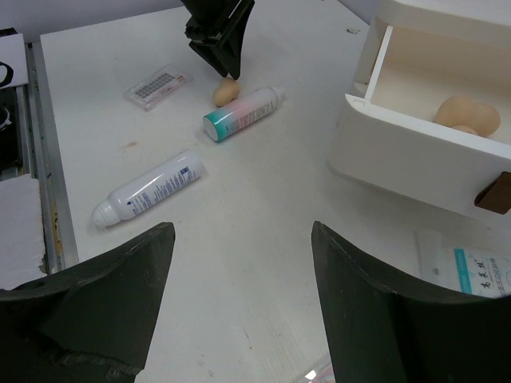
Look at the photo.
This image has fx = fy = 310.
Relative to the gripper, the brown handle is on the right.
The left/right displacement of the drawer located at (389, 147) relative to the tool tip is 11.3cm to the right.
The axial distance from the jaws to the drawer is 10.9cm.
